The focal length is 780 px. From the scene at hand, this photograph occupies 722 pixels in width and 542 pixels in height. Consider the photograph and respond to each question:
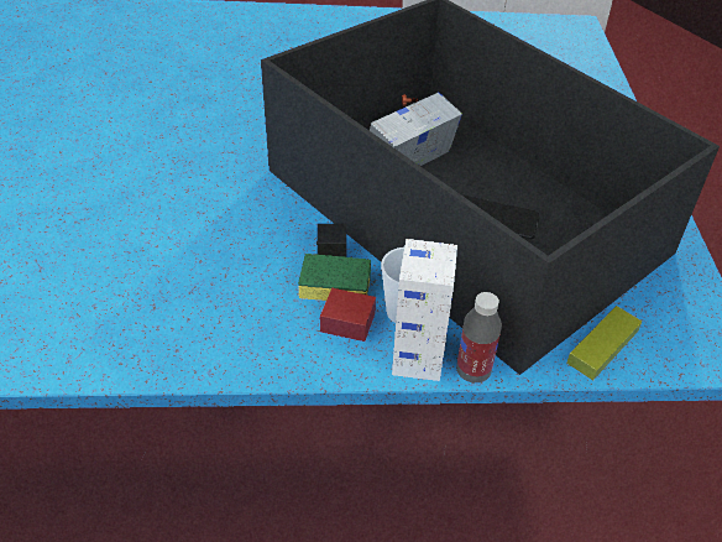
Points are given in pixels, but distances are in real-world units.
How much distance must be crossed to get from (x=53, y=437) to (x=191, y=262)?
99.6 cm

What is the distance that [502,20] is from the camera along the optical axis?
6.110 feet

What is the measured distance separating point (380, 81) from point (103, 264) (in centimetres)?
59.4

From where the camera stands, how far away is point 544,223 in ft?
4.36

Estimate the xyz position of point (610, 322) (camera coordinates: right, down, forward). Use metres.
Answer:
(0.369, 0.076, 1.138)

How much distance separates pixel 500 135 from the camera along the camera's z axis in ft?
4.85

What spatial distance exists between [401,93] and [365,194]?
401 mm

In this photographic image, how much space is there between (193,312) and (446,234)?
390 millimetres

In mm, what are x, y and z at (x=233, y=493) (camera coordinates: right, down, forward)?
(-303, 528, 1895)

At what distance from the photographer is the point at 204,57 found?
169.0cm

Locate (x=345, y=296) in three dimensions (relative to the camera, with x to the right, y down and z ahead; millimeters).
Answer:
(-22, 37, 1150)

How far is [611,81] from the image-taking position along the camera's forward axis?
1679 millimetres

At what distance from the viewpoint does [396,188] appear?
1.13 meters

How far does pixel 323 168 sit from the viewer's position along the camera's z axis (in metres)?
1.26

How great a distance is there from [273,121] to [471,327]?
527 mm

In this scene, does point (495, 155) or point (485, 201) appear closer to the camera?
point (485, 201)

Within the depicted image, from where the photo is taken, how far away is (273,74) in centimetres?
125.2

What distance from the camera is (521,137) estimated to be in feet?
4.71

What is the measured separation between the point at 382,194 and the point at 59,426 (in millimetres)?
1266
